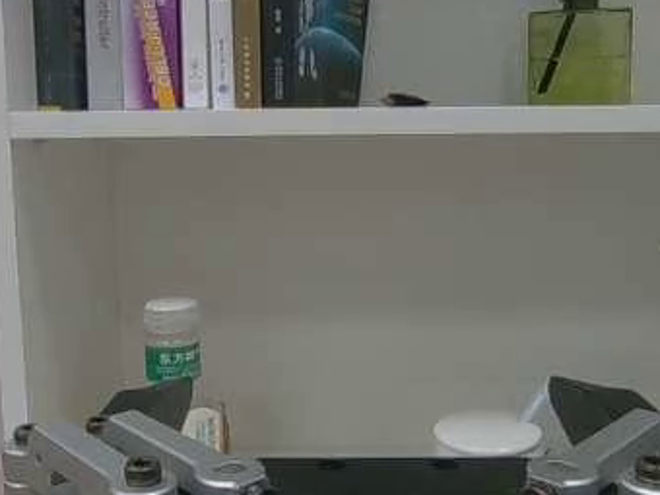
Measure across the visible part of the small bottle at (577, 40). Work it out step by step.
Real span ≈ 8.9 cm
Edges: (528, 40), (631, 40)
Span in pixels = 631 − 528 = 103 px
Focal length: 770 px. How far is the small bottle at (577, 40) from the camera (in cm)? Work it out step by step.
Depth = focal length × real span / span in pixels = 770 × 8.9 / 103 = 66.5 cm
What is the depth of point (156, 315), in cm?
51.6
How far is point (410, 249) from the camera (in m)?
0.771
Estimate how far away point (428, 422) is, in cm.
72.8
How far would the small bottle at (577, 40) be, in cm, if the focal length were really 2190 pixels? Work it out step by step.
Depth = focal length × real span / span in pixels = 2190 × 8.9 / 103 = 189.2 cm
